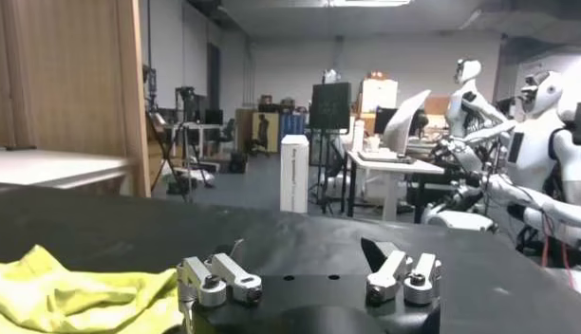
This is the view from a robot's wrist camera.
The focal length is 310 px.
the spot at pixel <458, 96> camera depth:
258.2 cm
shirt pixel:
<69, 296>
